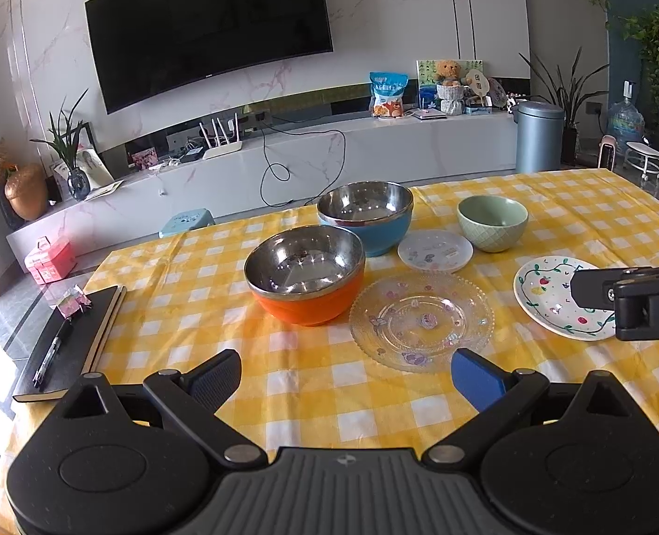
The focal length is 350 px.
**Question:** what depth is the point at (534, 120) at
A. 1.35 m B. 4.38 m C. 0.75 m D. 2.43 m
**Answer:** A

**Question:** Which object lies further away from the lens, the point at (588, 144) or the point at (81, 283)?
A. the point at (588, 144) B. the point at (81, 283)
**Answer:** A

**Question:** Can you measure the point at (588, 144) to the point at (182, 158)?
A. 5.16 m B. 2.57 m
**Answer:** B

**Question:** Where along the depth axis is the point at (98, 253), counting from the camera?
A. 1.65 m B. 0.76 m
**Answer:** A

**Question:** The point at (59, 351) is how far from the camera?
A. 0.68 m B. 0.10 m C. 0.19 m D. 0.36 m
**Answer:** D

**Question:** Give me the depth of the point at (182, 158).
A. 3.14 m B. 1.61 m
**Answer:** B

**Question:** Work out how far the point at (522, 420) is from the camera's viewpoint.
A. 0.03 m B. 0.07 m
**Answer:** B

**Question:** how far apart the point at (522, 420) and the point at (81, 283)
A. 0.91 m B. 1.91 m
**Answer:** B

